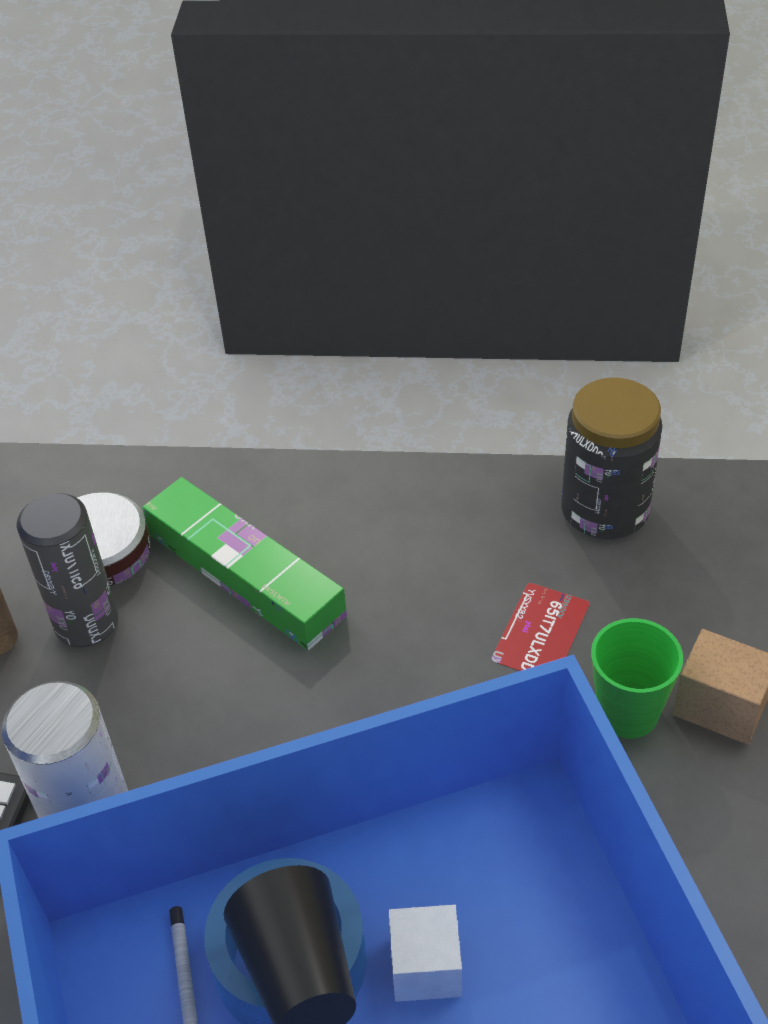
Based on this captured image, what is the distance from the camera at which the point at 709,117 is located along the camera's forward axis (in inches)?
87.47

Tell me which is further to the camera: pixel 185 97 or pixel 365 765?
pixel 185 97

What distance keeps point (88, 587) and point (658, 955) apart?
1.636ft

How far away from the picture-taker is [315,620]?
109.3 centimetres

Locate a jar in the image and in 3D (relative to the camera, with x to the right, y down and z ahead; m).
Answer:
(611, 457), at (0.180, -0.043, 1.093)

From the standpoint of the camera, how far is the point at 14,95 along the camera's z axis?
3351 mm

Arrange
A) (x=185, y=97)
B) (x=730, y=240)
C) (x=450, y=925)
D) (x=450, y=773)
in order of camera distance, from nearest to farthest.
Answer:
(x=450, y=925) → (x=450, y=773) → (x=185, y=97) → (x=730, y=240)

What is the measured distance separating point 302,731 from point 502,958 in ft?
0.766

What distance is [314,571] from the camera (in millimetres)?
1115

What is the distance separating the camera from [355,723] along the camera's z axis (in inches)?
36.21

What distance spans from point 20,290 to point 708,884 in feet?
7.354

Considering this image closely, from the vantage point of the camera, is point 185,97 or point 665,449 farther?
point 665,449

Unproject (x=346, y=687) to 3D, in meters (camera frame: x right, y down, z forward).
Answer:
(-0.029, 0.138, 1.084)

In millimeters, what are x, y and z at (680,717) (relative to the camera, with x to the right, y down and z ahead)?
(225, 156, 1051)

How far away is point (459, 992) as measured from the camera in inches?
35.69

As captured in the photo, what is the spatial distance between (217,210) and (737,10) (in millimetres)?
1735

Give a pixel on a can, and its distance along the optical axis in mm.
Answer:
(61, 748), 914 mm

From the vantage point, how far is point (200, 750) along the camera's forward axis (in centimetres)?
105.1

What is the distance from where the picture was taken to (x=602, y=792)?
94.1 cm
